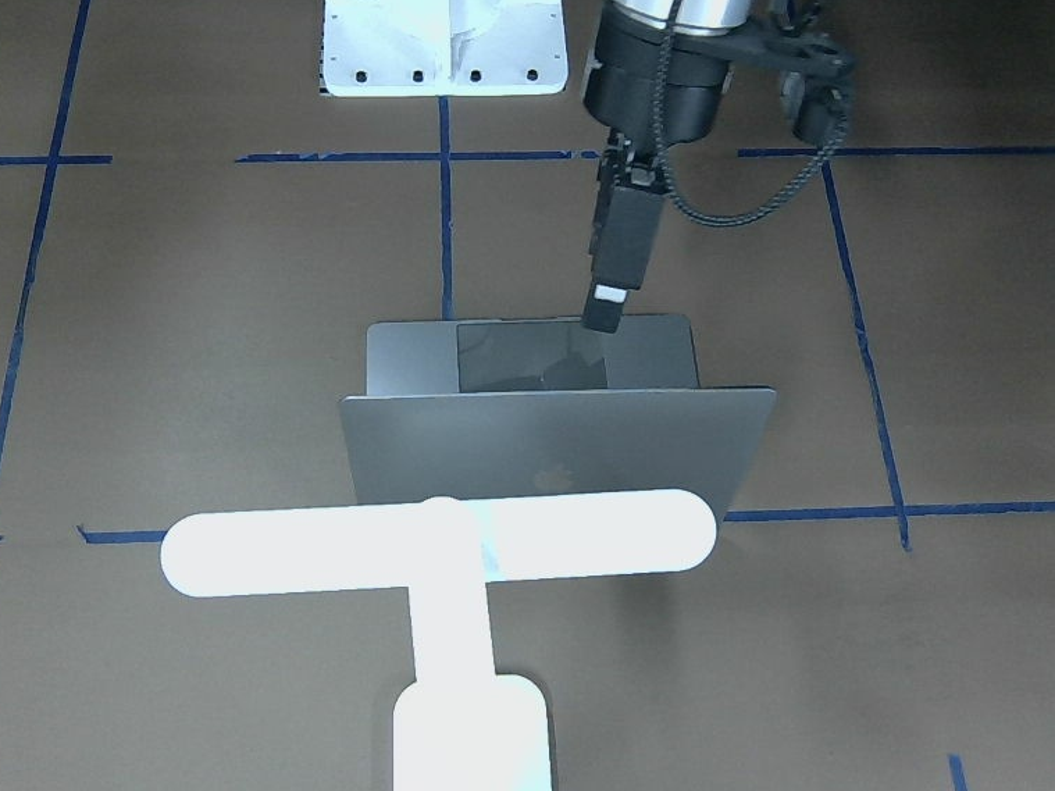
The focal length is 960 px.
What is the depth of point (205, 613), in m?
0.797
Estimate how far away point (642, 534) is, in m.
0.482
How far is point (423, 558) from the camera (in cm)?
46.9
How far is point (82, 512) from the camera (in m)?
0.826
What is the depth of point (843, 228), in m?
0.984
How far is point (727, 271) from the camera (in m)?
0.959
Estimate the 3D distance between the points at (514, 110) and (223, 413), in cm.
44.5
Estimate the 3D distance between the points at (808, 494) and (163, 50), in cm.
81.1
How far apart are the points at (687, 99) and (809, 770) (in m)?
0.542
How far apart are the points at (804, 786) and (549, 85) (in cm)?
72.6
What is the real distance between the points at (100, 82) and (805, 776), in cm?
95.8
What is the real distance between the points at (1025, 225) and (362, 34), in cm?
73.2
